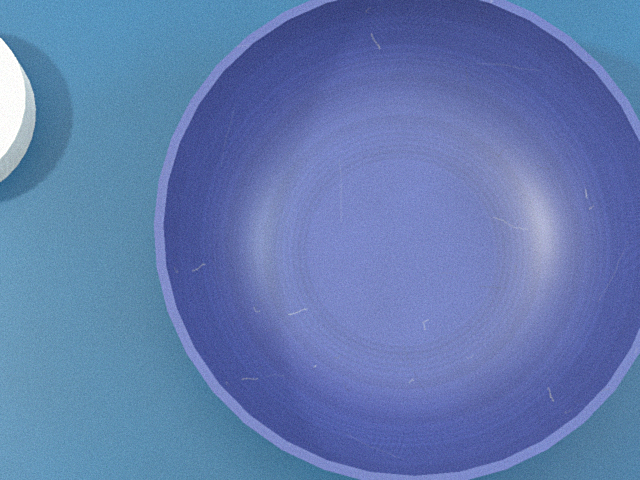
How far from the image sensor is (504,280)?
48.0cm

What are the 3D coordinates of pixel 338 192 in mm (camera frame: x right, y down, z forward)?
(7, -17, 486)

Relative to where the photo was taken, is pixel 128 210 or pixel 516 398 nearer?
pixel 516 398

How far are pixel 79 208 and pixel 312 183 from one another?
3.26 inches

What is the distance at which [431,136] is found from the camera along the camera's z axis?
0.489 m

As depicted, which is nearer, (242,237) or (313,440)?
(313,440)

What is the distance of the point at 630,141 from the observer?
0.448 metres

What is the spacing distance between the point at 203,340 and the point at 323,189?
0.250 ft

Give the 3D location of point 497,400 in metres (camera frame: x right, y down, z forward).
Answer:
(0.059, 0.053, 0.460)

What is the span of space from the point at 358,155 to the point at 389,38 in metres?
0.043

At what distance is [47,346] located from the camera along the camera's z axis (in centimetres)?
48.0

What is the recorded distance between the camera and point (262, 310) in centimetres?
47.2

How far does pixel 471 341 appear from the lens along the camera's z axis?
1.562 feet

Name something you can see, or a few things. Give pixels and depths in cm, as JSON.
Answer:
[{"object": "bowl", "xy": [405, 235], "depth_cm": 48.4}]

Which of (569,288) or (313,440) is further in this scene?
(569,288)

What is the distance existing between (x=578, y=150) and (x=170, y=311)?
0.491ft

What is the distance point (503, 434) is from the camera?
1.462 ft

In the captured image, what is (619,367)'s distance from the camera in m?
0.428
